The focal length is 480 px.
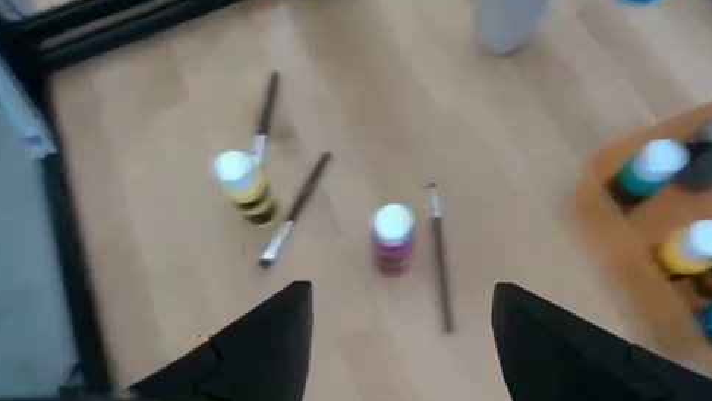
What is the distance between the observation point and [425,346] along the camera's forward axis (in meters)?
0.401

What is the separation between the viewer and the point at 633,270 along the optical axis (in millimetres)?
381

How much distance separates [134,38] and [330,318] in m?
0.402

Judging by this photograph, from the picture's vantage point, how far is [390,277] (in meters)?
0.427

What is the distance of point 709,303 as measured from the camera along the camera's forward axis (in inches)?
14.33

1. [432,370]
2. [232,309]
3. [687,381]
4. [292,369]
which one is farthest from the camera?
[232,309]

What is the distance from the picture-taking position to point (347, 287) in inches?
16.83

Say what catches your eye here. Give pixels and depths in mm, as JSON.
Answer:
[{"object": "pink bottle", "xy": [394, 237], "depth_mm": 340}, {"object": "yellow bottle", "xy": [238, 183], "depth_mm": 374}]

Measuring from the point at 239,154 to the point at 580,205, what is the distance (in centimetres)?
30.2

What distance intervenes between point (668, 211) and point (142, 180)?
51.0 cm

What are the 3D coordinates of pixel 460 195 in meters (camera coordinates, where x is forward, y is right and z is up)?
(0.454, 0.100, 0.005)

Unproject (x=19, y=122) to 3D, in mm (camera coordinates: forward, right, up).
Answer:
(492, -344, 80)

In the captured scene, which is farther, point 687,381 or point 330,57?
point 330,57

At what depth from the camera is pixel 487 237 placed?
17.14 inches

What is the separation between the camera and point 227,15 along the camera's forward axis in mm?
569

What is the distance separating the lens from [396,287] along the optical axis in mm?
424

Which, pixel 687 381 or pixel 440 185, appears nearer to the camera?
pixel 687 381

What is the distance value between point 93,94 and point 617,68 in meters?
0.570
